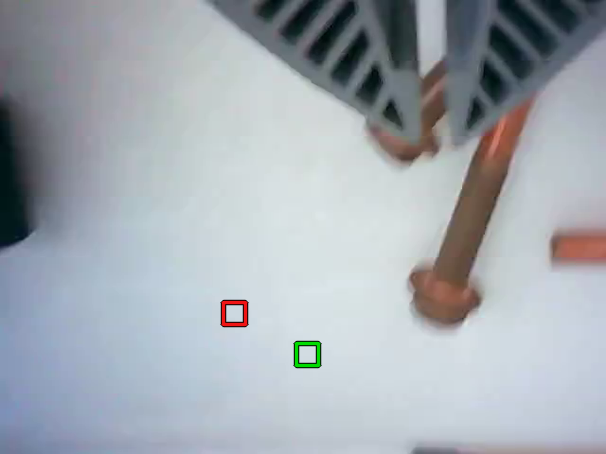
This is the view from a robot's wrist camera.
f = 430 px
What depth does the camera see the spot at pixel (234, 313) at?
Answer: 20.8 centimeters
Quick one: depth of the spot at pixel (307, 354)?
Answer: 20.2 centimeters
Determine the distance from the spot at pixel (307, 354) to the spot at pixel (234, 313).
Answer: 4.0 centimeters
